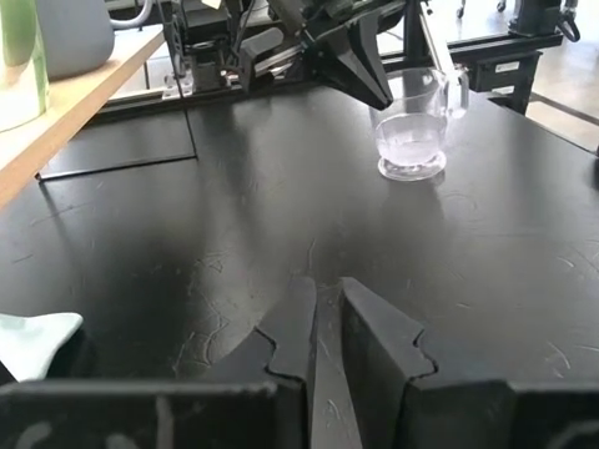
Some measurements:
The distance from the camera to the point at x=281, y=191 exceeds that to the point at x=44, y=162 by 0.23m.
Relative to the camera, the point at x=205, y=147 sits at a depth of 0.51m.
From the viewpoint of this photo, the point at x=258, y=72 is 0.35m away.
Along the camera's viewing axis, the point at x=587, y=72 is 3.00m out.
